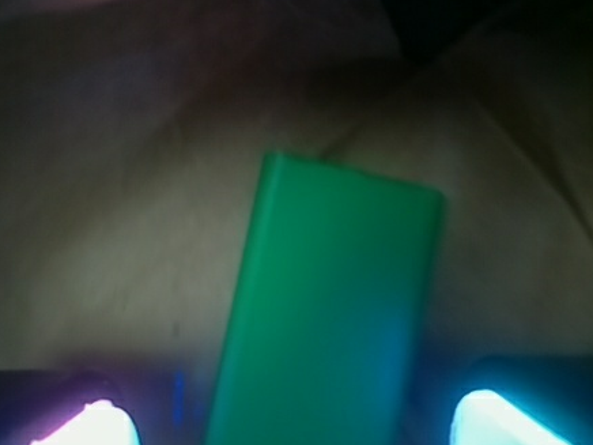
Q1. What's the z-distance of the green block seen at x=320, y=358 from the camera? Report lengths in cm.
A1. 7.6 centimeters

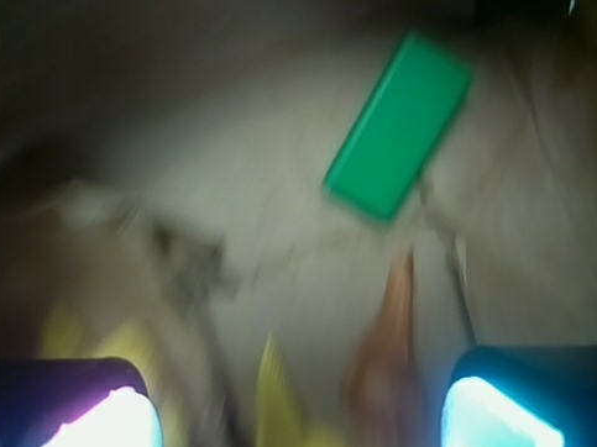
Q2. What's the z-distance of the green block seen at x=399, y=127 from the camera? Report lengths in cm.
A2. 16.1 centimeters

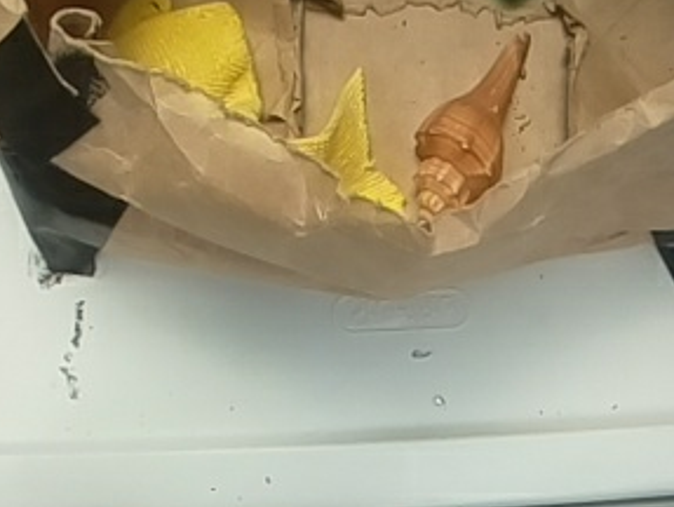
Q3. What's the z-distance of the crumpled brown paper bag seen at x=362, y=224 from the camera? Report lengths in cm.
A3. 15.8 centimeters

